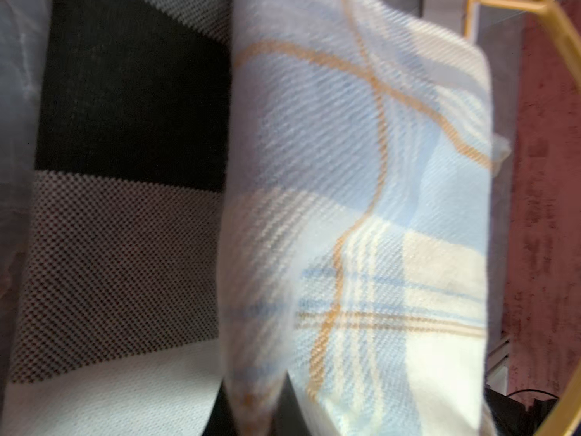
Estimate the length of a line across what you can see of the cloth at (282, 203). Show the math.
Physical size ~ 23.1 cm
Edge pixels: (33, 203), (488, 203)
Size in the image = 488 - 33 = 455 px
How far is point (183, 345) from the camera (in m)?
0.130
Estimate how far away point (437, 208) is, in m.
0.136
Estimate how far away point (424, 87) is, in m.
0.131
